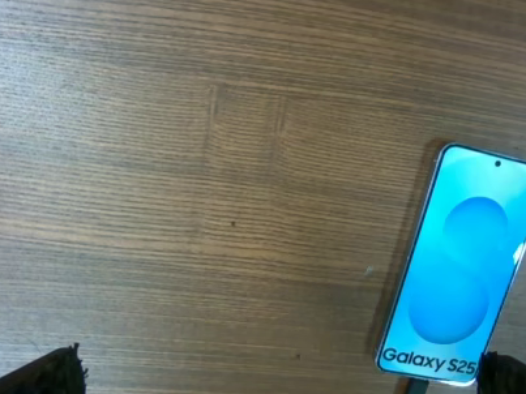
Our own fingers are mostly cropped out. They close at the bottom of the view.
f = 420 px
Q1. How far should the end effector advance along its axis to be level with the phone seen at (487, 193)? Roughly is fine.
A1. 0.16 meters.

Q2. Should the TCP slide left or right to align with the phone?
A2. Right.

